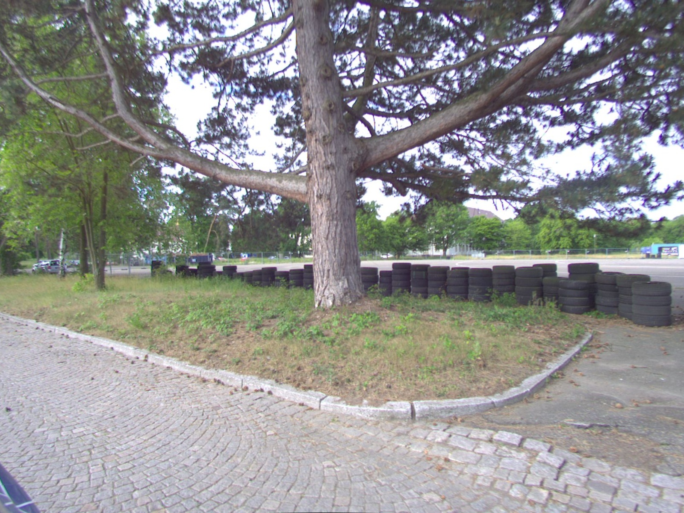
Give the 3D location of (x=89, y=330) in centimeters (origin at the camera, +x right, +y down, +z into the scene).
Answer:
(-518, 147, 859)

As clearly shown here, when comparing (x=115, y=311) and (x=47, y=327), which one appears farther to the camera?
(x=115, y=311)

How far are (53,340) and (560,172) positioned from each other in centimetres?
989

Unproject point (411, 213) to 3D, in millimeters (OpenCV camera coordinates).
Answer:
(2257, -1362, 13888)

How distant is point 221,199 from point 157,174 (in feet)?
7.26

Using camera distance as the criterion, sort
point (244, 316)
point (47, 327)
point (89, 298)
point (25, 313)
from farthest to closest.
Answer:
point (89, 298)
point (25, 313)
point (47, 327)
point (244, 316)

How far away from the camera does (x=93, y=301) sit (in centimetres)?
1216

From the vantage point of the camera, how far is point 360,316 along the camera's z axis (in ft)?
23.1

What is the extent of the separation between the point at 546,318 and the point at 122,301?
1073 cm

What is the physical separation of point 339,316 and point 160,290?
36.7 feet

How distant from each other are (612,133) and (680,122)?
0.77m

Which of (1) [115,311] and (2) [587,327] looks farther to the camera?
(1) [115,311]

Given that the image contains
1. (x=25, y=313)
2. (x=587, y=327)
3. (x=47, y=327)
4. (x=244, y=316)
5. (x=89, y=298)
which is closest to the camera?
(x=587, y=327)

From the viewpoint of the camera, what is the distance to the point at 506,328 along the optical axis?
21.4ft

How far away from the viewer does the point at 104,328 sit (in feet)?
27.8

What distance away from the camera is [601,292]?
9893 millimetres

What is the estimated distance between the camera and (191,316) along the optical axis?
9.39 meters

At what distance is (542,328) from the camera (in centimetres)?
691

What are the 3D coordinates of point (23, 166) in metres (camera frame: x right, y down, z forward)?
(-9.86, -2.70, 12.87)

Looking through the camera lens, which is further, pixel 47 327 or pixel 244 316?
pixel 47 327

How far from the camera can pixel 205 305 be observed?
10301 millimetres

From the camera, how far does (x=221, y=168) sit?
10028 millimetres

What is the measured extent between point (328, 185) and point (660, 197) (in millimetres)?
7672
